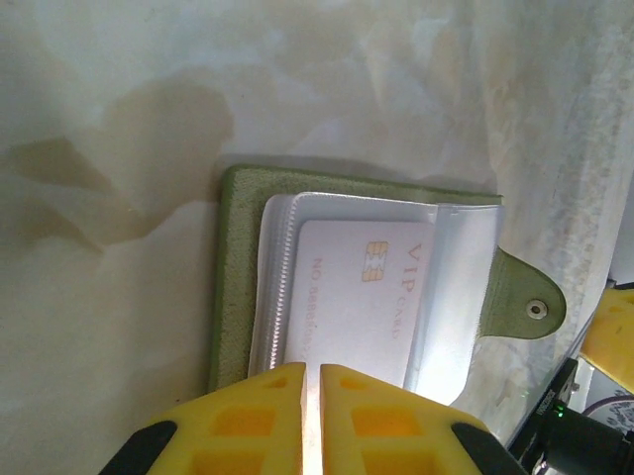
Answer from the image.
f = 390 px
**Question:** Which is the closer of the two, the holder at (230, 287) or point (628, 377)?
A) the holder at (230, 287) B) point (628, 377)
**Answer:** A

